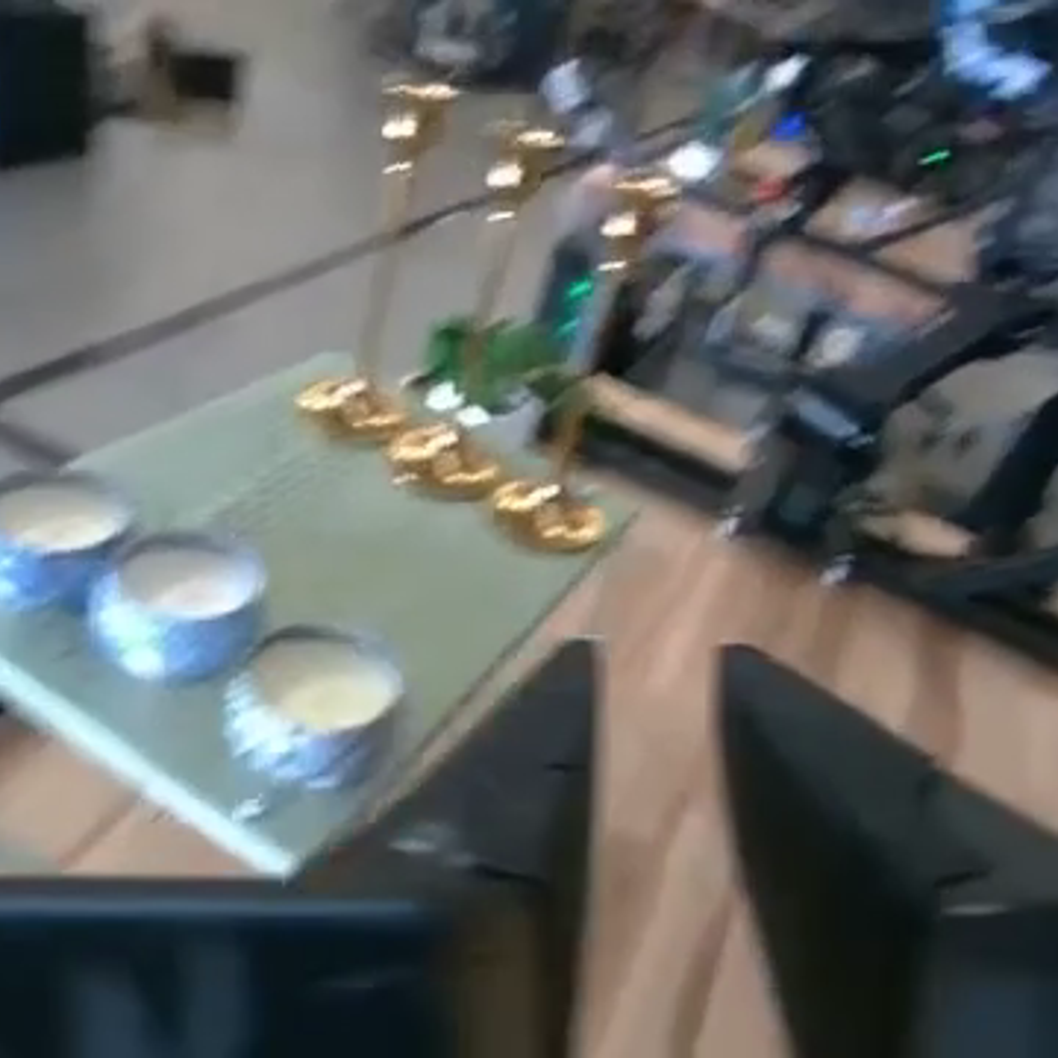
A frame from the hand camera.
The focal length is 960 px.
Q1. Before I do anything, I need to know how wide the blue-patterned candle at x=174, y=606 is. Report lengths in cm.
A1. 6.3 centimeters.

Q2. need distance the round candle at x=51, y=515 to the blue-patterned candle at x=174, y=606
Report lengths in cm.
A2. 7.4 centimeters.

